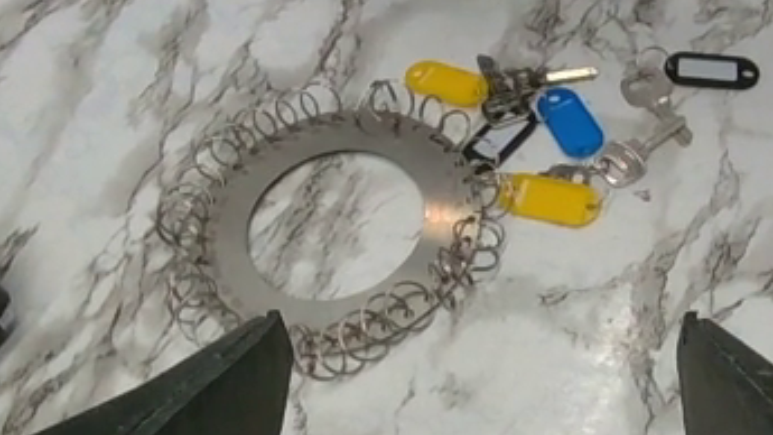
Q1. To end up at the glossy yellow key near 460,86, should the black-tagged key near 704,72 be nudged left or right?
A1. left

Q2. Would the yellow tag near 545,198 be close enough for the gripper if its fingertips can move just 0.2 m?
A2. no

Q3. Would moving the gripper to the right take it away from the blue tag near 565,113?
A3. no

Q4. When the blue tag near 565,113 is moved to the yellow tag near 545,198, is the motion up or down in the image?
A4. down

